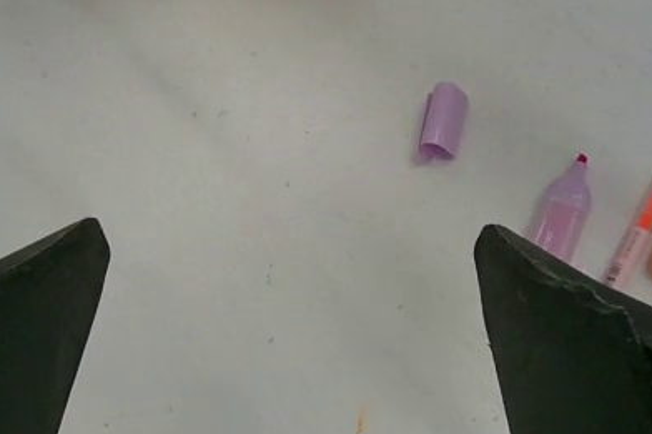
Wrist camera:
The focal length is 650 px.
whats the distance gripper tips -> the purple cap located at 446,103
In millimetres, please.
Approximately 229 mm.
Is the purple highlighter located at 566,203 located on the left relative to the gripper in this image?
Nope.
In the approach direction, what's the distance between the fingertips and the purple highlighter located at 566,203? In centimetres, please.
Approximately 11.5 cm.
